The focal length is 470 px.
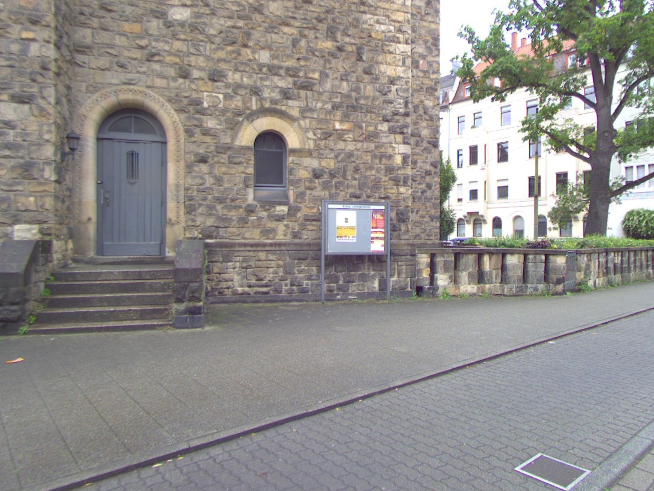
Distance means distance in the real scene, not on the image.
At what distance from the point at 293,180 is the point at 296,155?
492 mm

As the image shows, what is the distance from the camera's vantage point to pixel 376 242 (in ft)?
31.8

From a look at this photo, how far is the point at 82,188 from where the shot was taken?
8693 millimetres

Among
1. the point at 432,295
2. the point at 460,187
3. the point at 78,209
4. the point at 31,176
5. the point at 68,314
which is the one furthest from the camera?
the point at 460,187

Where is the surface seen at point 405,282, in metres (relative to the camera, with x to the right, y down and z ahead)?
(1.70, 0.76, 10.07)

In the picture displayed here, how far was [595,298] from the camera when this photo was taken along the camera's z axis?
34.0 ft

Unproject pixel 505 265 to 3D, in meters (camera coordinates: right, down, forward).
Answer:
(4.19, 0.45, 10.81)

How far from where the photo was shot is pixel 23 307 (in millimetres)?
6429

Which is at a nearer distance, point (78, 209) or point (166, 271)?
point (166, 271)

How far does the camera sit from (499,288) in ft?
34.9

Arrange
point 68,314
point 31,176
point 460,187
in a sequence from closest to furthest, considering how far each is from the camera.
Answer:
point 68,314 → point 31,176 → point 460,187

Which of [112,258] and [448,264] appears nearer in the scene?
[112,258]

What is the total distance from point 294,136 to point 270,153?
5.75 ft

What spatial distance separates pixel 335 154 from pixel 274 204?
1660 millimetres

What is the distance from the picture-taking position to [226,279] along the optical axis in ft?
30.1

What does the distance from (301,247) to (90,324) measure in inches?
161

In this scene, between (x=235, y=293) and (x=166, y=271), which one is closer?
(x=166, y=271)

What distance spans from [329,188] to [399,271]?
7.49ft

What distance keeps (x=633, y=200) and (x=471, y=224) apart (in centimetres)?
1559

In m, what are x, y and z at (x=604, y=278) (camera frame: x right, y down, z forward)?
(7.76, 0.88, 12.71)

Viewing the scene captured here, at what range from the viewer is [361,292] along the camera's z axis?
9835mm

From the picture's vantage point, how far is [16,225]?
7509 mm

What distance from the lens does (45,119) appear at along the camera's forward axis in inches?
298
